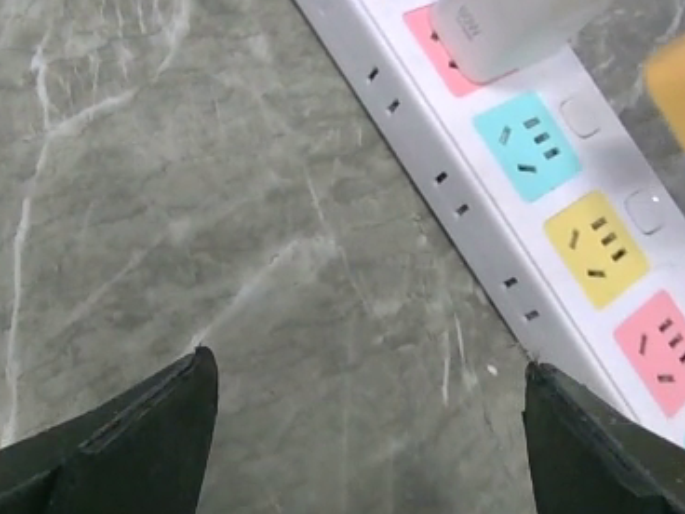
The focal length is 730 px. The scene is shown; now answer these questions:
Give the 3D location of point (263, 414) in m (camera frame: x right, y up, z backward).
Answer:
(-0.023, -0.046, -0.211)

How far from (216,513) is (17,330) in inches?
2.80

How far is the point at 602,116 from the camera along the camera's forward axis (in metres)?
0.27

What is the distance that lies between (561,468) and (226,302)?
12.7 cm

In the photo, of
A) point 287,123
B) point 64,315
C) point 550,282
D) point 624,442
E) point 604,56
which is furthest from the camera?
point 604,56

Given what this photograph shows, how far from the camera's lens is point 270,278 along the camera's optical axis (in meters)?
0.23

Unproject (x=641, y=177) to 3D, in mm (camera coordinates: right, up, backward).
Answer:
(110, 29, -262)

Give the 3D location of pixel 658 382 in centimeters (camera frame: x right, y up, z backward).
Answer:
(10.4, -4.1, -23.0)

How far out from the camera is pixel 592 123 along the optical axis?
0.26m

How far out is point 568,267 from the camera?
0.767 ft

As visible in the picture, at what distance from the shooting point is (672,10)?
1.179 feet

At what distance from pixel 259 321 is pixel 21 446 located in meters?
0.12

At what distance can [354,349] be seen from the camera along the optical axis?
0.23 metres

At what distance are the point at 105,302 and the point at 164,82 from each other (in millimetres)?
75

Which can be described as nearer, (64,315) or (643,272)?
(64,315)

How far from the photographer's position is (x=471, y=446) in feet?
0.76

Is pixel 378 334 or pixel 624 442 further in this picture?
pixel 378 334

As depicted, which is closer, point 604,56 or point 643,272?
point 643,272

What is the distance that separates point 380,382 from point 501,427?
0.05 m

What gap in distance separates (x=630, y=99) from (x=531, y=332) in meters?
0.14

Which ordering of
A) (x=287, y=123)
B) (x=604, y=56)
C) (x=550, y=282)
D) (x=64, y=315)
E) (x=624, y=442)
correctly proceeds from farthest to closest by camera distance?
1. (x=604, y=56)
2. (x=287, y=123)
3. (x=550, y=282)
4. (x=64, y=315)
5. (x=624, y=442)

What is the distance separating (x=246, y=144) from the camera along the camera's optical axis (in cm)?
24.1

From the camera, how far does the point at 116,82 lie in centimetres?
23.2
